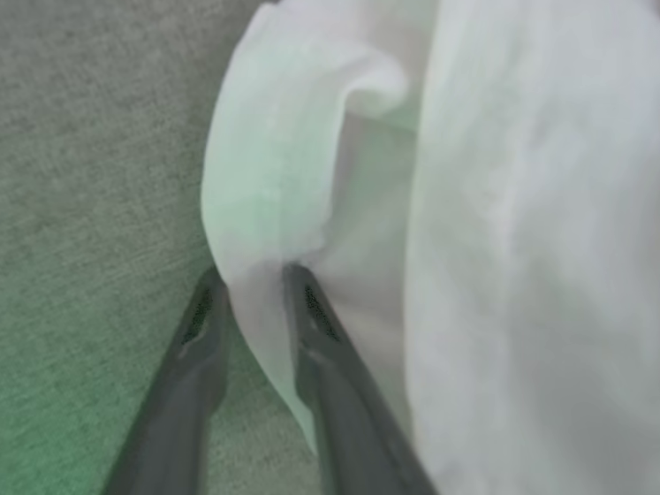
From the viewpoint of this photo, the surface at (81, 450) is 10.0 cm away.
Looking through the camera, the surface at (140, 338) is about 10.0 cm away.
The surface at (49, 346) sits 9.3 cm from the camera.
Relative to the camera, the surface at (130, 253) sits at a depth of 9.6 cm.
In this image, the depth of the surface at (8, 332) is roughly 8.9 cm.
The picture puts the surface at (90, 324) at a depth of 9.5 cm.
The distance from the surface at (140, 338) to the surface at (130, 253) is 2.1 cm.
Measured in 3D, the distance from the surface at (124, 315) to the surface at (8, 332) is 2.6 cm.
